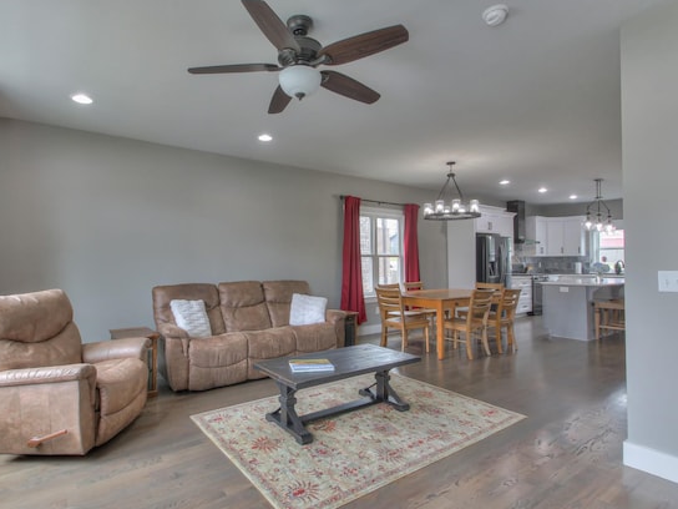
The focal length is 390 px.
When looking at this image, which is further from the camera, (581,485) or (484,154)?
(484,154)

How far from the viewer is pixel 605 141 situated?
15.3 feet

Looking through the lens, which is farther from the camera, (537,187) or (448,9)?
(537,187)

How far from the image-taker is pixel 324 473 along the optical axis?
2246 millimetres

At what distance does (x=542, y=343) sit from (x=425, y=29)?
15.9ft

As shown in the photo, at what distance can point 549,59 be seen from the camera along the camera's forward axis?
110 inches

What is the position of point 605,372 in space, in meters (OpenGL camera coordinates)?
(2.80, -1.25, -4.29)

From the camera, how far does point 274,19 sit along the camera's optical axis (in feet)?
5.92

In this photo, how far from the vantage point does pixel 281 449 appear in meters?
2.52

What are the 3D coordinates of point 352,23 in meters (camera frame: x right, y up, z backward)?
(0.07, 1.36, -2.31)

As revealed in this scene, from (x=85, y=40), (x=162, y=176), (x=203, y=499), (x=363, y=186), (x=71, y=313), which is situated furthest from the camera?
(x=363, y=186)

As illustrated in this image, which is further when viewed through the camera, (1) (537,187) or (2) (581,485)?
(1) (537,187)

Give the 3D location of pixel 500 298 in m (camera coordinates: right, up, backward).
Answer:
(2.04, -0.56, -5.08)

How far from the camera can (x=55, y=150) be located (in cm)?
382

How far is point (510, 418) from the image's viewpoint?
10.0 feet

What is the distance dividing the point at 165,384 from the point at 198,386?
20.3 inches

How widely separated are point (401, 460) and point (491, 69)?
2742mm

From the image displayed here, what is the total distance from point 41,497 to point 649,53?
411 centimetres

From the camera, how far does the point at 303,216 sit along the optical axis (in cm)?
571

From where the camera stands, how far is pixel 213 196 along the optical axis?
486 cm

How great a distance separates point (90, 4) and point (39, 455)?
107 inches

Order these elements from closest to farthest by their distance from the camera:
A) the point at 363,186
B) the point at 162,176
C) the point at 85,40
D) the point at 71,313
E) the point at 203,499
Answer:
the point at 203,499, the point at 85,40, the point at 71,313, the point at 162,176, the point at 363,186

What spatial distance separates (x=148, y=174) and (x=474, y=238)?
6.09 metres
